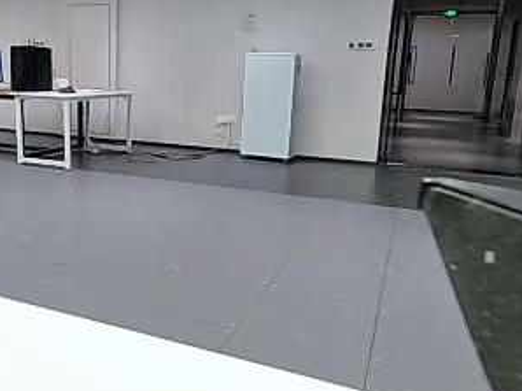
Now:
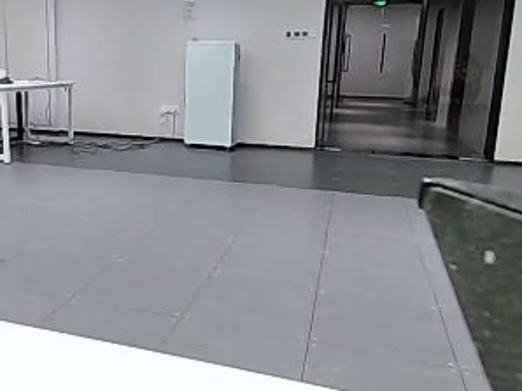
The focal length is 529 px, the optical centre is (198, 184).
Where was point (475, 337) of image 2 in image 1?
on the gripper
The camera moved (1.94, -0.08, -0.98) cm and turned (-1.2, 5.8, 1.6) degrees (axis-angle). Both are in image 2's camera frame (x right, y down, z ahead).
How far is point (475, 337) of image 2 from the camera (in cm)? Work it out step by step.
In image 1: it moves with the camera, so can't triangulate
Depth by eye: about 8.3 cm
